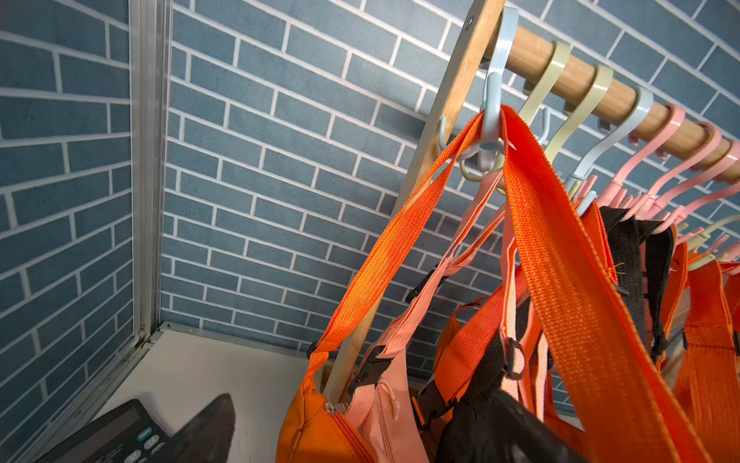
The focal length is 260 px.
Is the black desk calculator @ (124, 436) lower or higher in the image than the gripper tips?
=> Lower.
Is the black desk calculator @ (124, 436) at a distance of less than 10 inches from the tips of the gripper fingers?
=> No.
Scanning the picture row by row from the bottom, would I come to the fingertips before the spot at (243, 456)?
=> No.
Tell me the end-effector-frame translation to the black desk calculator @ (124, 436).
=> Left by 12.2 inches, down by 10.6 inches, forward by 5.3 inches.
